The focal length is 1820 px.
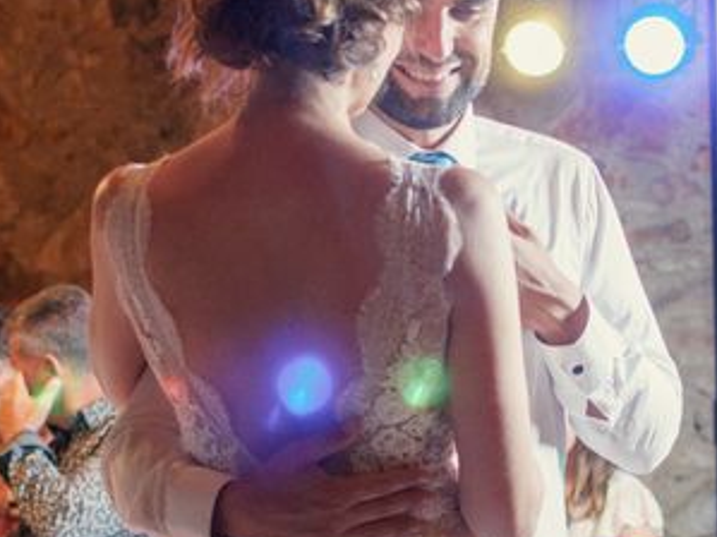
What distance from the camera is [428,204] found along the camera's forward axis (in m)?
1.56

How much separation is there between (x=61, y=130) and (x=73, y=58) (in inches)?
11.1

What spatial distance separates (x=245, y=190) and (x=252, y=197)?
0.04 ft

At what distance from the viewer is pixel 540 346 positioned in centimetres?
192

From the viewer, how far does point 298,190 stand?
1.60 metres

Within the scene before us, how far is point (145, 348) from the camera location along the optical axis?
1.73 meters

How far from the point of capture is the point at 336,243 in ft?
5.18

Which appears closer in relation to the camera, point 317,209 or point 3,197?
point 317,209

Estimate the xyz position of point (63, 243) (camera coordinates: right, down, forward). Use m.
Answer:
(-1.12, -0.10, 7.05)

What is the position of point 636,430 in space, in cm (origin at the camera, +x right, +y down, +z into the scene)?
(31, 18, 200)

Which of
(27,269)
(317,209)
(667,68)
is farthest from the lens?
(27,269)

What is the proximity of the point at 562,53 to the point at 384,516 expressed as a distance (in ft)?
9.10

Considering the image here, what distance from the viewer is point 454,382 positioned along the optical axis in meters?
1.57

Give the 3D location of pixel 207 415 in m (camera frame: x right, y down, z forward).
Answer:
(-0.14, 0.13, 1.67)

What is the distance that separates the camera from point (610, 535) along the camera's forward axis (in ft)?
11.5

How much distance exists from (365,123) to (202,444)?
1.89ft

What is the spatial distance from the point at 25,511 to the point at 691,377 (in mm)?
1953

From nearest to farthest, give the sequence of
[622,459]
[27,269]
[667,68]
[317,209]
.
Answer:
1. [317,209]
2. [622,459]
3. [667,68]
4. [27,269]

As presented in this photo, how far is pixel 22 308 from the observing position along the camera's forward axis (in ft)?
12.5

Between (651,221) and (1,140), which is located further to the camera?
(1,140)

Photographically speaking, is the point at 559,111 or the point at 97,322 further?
the point at 559,111

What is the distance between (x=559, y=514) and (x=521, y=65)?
2324mm

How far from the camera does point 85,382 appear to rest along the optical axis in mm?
3773
